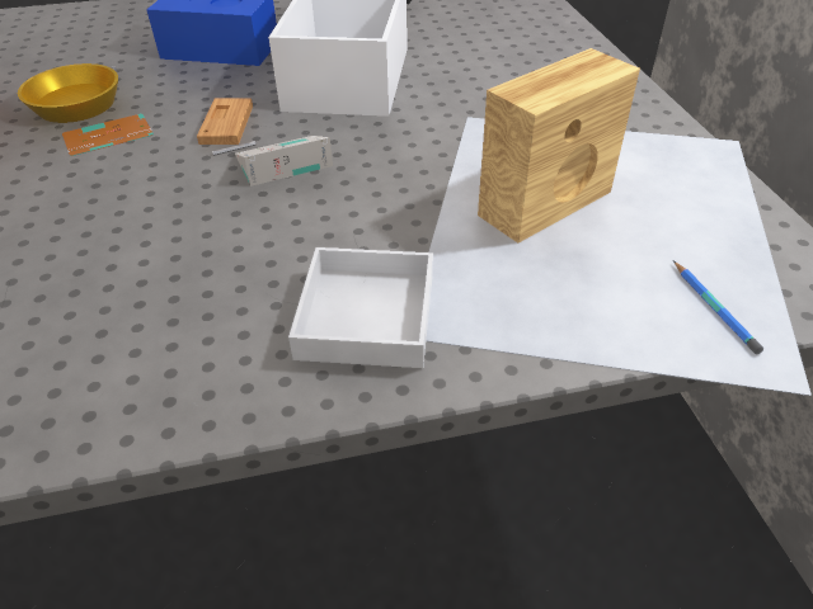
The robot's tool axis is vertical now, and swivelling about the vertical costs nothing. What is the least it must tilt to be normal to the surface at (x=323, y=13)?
Roughly 90 degrees
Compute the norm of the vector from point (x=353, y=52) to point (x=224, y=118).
Roughly 16 centimetres
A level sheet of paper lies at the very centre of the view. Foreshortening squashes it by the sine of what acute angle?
Roughly 44 degrees
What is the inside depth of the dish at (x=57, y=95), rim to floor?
Roughly 2 centimetres
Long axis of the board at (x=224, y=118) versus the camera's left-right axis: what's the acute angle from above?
Roughly 89 degrees
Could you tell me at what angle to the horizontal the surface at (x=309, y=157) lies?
Roughly 90 degrees
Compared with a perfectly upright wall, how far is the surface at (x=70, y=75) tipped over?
Roughly 25 degrees
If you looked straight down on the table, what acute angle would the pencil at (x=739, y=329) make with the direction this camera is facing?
Roughly 17 degrees
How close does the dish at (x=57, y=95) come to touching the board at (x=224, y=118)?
Roughly 11 centimetres
